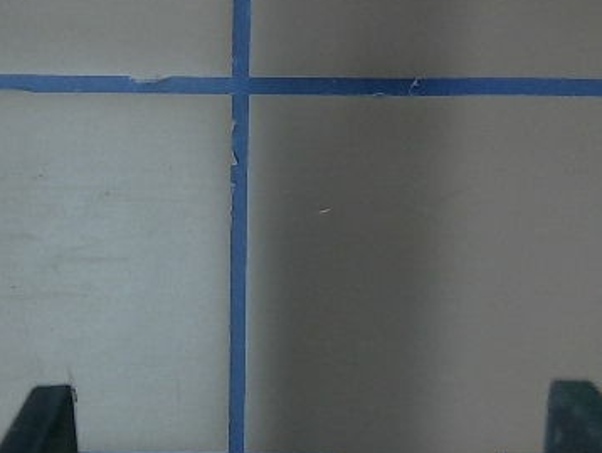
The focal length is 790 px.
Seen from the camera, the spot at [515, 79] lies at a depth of 17.7 inches.
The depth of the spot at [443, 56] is 17.5 inches.
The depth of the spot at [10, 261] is 18.0 inches.
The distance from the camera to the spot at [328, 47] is 17.3 inches.
